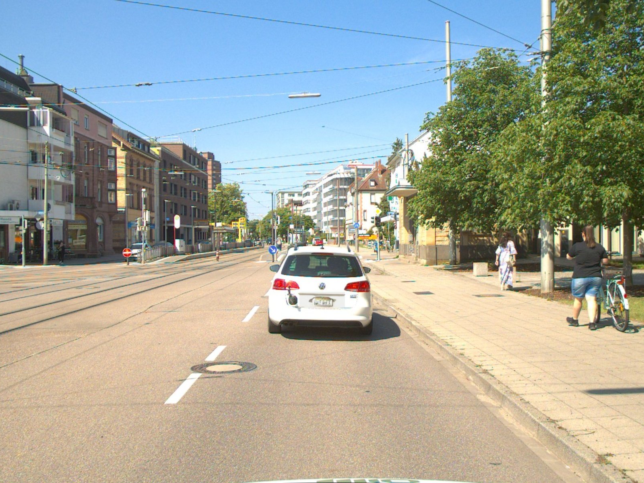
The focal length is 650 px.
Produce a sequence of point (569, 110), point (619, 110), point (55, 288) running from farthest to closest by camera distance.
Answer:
point (55, 288) > point (619, 110) > point (569, 110)

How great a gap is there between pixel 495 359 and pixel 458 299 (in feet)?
26.7

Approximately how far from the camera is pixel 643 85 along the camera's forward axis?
16.2m

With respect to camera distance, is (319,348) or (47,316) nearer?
(319,348)

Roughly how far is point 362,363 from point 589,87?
13944 millimetres

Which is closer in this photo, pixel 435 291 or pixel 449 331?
pixel 449 331

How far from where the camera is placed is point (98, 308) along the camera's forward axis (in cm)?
1619

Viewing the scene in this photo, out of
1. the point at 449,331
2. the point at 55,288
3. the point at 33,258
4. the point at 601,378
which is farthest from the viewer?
the point at 33,258

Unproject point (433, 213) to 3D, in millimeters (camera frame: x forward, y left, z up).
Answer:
(28714, -4958, 1197)

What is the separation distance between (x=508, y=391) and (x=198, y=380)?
10.8 feet

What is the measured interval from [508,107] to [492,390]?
22.2 m

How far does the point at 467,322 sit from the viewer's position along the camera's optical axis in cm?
1144

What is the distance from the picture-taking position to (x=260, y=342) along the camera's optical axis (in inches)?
392

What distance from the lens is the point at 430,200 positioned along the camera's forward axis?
28.8m

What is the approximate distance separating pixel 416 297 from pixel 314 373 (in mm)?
9805

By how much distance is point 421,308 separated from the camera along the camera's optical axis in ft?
47.5

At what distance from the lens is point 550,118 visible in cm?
1734

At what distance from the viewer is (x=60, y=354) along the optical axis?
933cm

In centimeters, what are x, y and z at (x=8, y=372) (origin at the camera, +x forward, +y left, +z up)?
(812, 388, -154)

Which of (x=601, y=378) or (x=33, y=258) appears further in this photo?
(x=33, y=258)

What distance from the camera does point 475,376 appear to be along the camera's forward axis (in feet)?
24.4

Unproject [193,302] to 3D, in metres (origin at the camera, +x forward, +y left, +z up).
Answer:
(16.76, 3.30, -1.51)

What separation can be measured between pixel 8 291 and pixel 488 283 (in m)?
16.4
